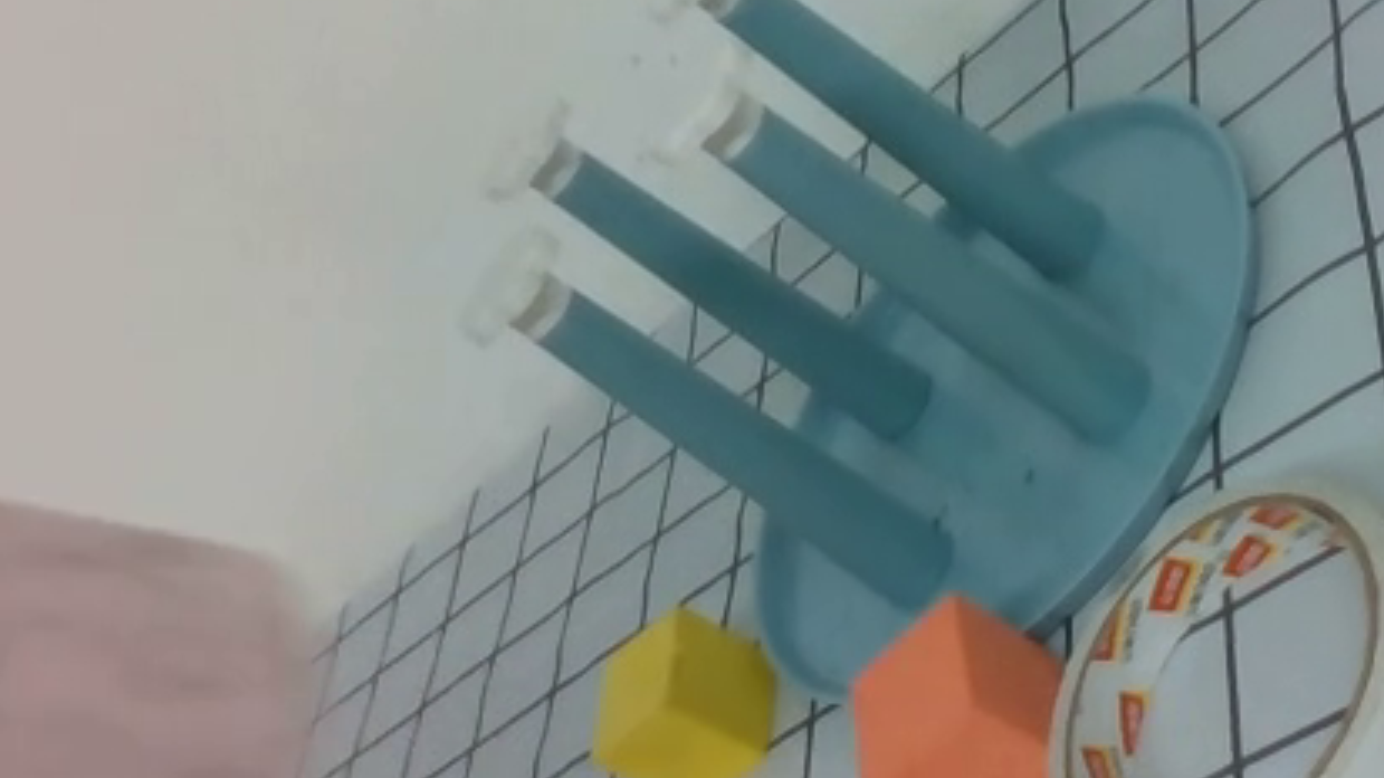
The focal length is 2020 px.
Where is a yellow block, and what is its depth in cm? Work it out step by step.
Location: (688, 685)
Edge pixels: (603, 672), (766, 743)
Apparent size = sqrt((766 - 603)^2 + (743 - 672)^2) = 178 px
Physical size: about 4.7 cm
Distance = focal length * physical size / apparent size = 2020 * 4.7 / 178 = 53.3 cm
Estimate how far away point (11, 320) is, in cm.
67.0
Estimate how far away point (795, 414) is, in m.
0.57
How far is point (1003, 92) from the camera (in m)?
0.57
